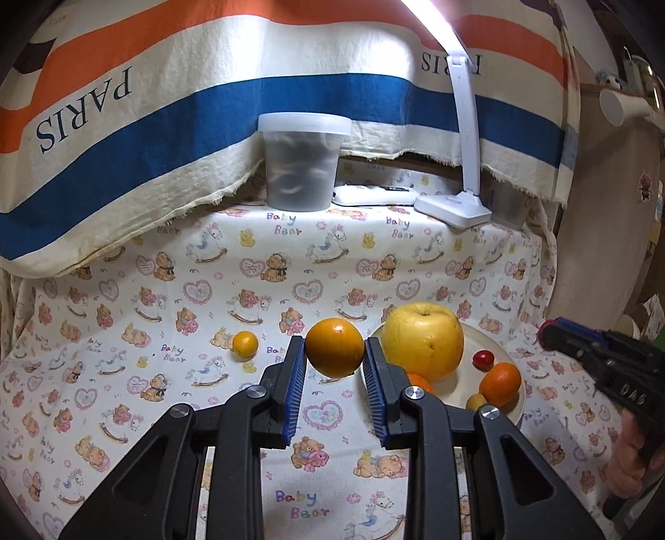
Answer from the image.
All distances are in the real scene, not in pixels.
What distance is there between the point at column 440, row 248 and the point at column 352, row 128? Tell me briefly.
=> Somewhere around 18.9 centimeters.
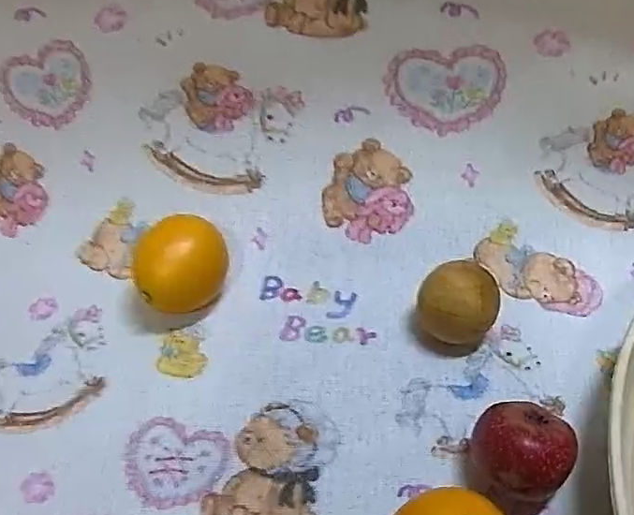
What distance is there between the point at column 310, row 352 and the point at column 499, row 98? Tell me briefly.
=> Somewhere around 9.8 centimeters.
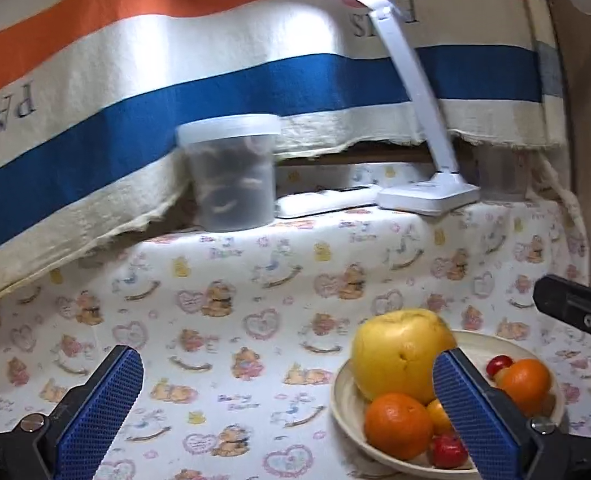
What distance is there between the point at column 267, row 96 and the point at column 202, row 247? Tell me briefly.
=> Somewhere around 17.9 centimeters.
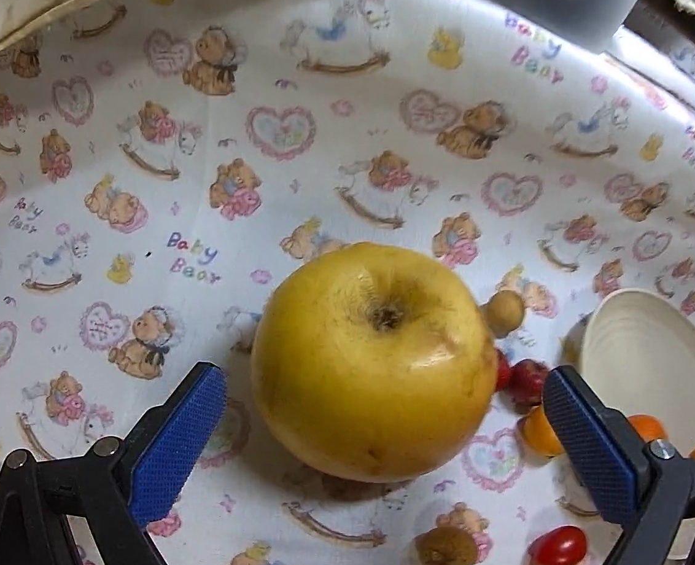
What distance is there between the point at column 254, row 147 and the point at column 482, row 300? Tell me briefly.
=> Somewhere around 15.7 centimeters.
